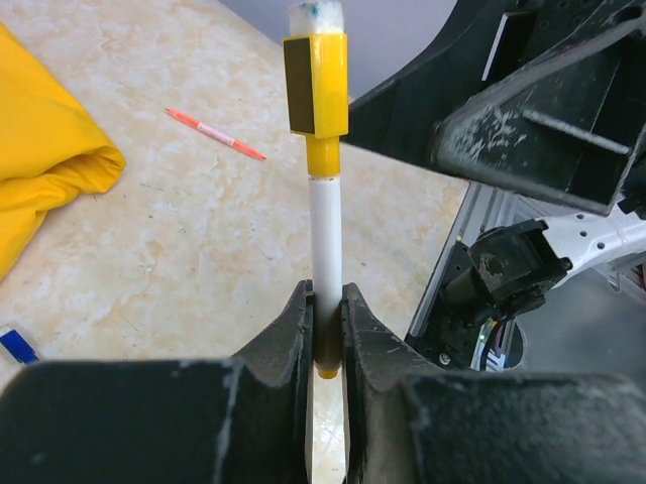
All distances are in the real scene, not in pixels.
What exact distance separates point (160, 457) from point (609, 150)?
0.164 m

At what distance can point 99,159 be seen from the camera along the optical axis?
0.389m

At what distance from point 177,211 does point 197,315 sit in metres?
0.121

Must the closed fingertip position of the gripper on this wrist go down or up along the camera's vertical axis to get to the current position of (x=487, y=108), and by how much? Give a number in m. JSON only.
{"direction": "up", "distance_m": 0.058}

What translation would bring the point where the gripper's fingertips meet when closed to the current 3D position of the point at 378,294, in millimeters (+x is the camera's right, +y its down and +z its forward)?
(59, 44, 325)

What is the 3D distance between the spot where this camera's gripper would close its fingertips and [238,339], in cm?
26.0

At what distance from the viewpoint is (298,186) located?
20.27 inches

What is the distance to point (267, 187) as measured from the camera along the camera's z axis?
49.5 cm

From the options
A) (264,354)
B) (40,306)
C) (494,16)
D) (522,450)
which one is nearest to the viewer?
(522,450)

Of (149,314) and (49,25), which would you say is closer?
(149,314)

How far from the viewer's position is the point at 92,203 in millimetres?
395

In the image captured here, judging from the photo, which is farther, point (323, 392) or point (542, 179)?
point (323, 392)

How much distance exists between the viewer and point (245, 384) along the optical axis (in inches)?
1.59

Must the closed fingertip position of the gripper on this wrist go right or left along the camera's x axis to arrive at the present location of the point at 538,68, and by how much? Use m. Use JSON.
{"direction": "right", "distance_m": 0.063}

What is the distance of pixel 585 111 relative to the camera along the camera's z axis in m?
0.138

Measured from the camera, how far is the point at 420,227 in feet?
1.854

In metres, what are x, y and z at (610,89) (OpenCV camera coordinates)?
(0.101, -0.055, 0.140)

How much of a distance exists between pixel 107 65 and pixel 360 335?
55.5 centimetres

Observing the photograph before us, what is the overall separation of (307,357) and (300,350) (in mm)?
15

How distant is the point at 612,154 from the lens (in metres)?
0.138

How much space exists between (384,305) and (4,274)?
0.369m

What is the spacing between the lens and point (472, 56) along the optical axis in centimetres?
17.9

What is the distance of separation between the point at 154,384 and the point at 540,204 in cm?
77.8

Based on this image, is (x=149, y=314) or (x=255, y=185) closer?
(x=149, y=314)

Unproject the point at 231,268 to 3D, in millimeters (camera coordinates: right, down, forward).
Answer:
(-102, 28, 418)

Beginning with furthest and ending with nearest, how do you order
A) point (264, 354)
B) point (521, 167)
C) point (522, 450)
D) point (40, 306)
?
point (40, 306)
point (521, 167)
point (264, 354)
point (522, 450)

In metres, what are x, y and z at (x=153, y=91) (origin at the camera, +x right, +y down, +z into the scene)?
(-0.225, -0.196, 0.505)
